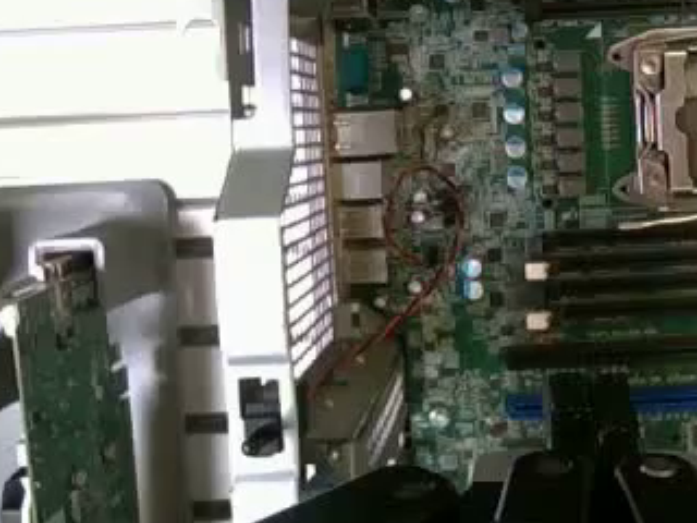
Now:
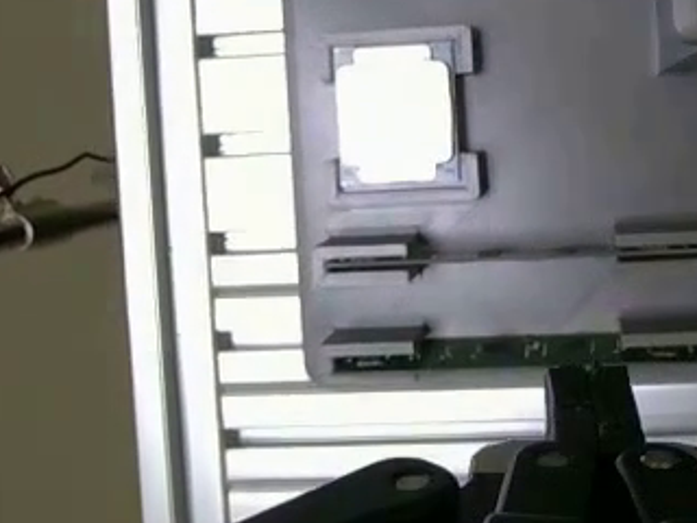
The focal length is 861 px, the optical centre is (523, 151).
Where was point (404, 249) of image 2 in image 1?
out of view
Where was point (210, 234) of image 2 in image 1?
out of view
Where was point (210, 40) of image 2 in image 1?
out of view
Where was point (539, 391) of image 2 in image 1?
out of view
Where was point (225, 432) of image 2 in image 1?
out of view
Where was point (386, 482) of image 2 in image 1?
on the gripper
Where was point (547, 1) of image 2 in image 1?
out of view
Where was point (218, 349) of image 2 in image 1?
out of view
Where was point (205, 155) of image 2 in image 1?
out of view
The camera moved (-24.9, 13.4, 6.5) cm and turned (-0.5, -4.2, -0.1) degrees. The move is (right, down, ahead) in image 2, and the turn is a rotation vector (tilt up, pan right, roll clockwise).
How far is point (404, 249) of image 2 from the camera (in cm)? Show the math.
Match in image 1: out of view, so can't triangulate
Depth by eye ≈ 30.8 cm
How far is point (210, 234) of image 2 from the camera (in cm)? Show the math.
Match in image 1: out of view, so can't triangulate
Depth by eye ≈ 34.6 cm
